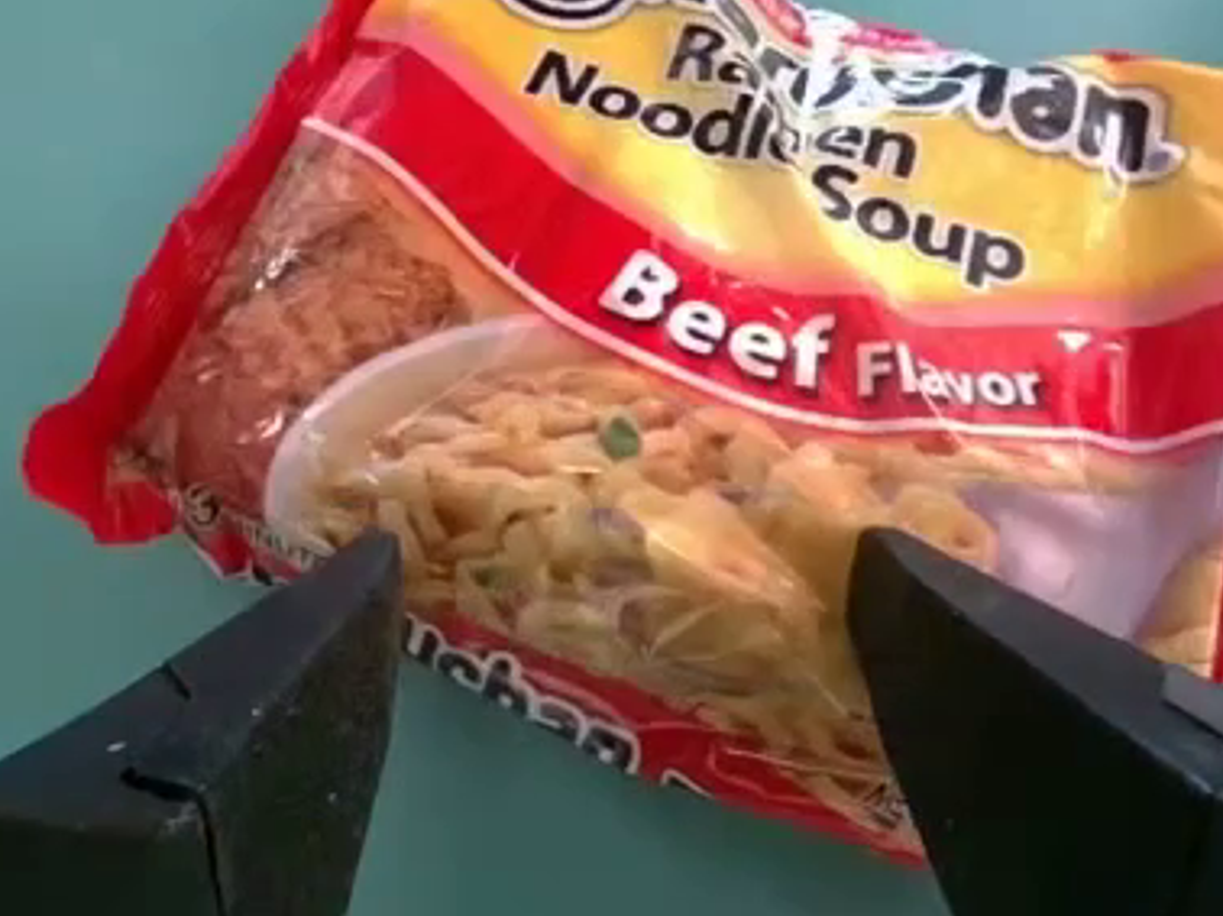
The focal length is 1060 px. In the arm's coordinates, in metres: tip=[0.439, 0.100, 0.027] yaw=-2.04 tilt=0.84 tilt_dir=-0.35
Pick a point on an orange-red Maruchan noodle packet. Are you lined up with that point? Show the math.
Orange-red Maruchan noodle packet: pixel (664, 283)
Spot straight below the gripper: (655, 606)
Offset right in the image ≈ 0.003 m
Offset up in the image ≈ 0.038 m
Image right, in the arm's axes = (cos(yaw), sin(yaw)) = (cos(-2.04), sin(-2.04)) = (-0.452, -0.892)
Image up, in the arm's axes = (-sin(yaw), cos(yaw)) = (0.892, -0.452)
Move = offset right · image right + offset up · image up = 0.003 · (-0.452, -0.892) + 0.038 · (0.892, -0.452) = (0.033, -0.020) m
Goal = tip + move = (0.439, 0.100) + (0.033, -0.020) = (0.472, 0.080) m
Distance to move = √(0.033² + (-0.020)²) = 0.039 m
Lined up (within 0.02 m)? 0.039 ≥ 0.02, so no
